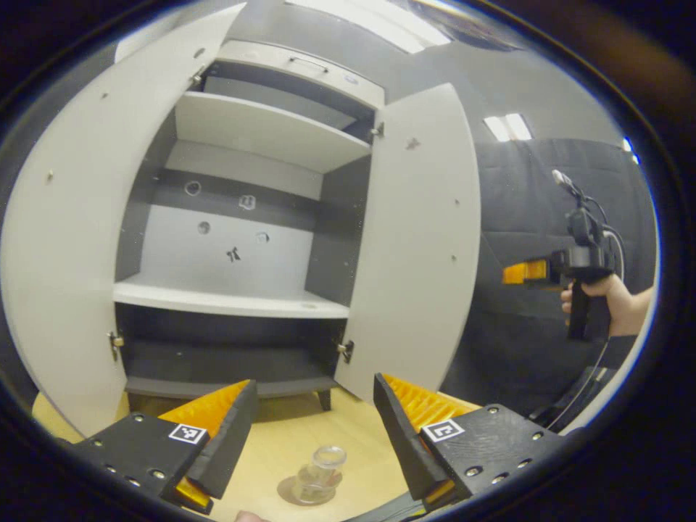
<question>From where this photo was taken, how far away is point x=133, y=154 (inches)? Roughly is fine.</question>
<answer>approx. 8 in</answer>
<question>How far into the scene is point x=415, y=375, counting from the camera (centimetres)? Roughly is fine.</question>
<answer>approx. 33 cm</answer>
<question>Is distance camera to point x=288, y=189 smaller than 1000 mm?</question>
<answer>yes</answer>
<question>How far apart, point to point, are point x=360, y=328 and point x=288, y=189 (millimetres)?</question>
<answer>approx. 507 mm</answer>
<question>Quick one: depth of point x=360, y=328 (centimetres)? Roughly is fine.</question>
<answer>approx. 46 cm</answer>
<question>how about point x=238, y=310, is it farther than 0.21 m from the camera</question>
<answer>yes</answer>
